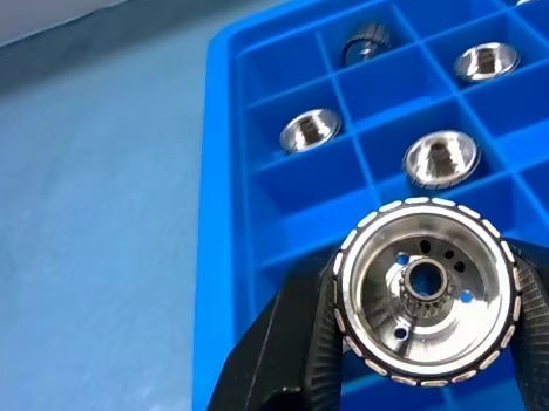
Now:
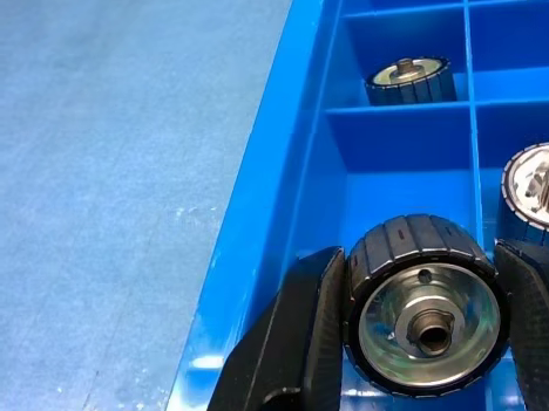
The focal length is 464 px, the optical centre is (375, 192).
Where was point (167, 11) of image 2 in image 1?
[32, 286]
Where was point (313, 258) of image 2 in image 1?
on the gripper
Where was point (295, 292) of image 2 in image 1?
on the gripper
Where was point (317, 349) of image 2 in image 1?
on the gripper
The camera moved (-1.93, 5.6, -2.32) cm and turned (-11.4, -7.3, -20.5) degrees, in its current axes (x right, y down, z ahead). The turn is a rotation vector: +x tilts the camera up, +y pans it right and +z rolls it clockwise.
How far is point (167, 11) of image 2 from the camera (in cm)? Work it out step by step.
Match in image 1: (32, 286)
Lens distortion: too large to triangulate
Depth by eye ≈ 30.0 cm
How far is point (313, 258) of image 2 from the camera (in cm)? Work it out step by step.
Match in image 1: it moves with the camera, so can't triangulate
Depth by eye ≈ 9.9 cm
